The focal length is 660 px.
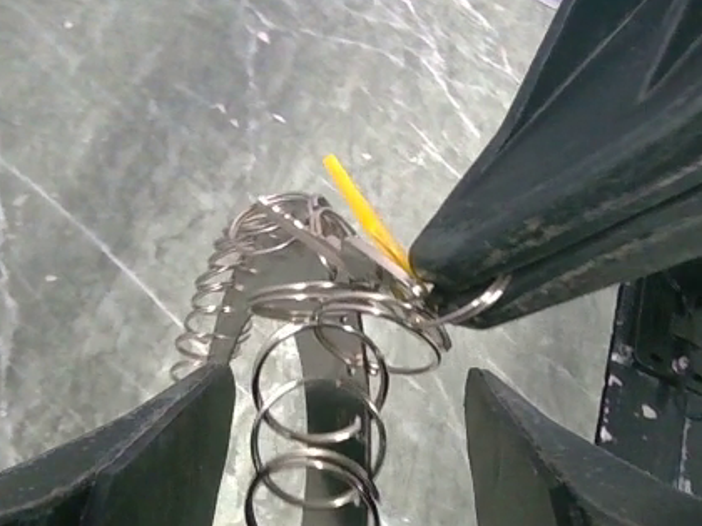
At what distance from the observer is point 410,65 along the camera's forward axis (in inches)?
20.82

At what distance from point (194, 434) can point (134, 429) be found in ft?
0.058

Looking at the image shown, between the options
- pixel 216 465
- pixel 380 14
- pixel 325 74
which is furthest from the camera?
pixel 380 14

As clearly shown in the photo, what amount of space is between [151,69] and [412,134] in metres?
0.190

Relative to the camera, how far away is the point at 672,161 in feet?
0.256

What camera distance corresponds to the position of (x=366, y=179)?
1.526 feet

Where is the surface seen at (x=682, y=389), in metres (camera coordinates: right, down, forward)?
(0.234, 0.089, 0.446)

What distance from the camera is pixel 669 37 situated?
0.088 meters

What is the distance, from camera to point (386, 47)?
532 millimetres

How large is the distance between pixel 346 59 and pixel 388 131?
0.071 m

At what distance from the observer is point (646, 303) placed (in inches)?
18.43

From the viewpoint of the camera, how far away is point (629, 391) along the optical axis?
1.440 feet

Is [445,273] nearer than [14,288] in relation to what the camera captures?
Yes

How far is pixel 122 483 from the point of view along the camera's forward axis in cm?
8.5

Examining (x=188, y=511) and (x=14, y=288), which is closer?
(x=188, y=511)

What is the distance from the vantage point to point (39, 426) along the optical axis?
0.336 meters

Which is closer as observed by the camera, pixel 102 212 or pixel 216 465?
pixel 216 465

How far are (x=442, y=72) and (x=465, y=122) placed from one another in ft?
0.165

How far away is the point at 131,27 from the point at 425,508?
379 millimetres

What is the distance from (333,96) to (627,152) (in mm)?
431

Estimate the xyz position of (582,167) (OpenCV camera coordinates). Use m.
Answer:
(0.029, -0.012, 0.083)

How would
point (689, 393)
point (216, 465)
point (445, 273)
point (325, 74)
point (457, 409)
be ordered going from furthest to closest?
point (325, 74) > point (689, 393) > point (457, 409) > point (216, 465) > point (445, 273)

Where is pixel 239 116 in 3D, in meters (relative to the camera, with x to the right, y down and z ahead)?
(-0.076, -0.101, 0.462)
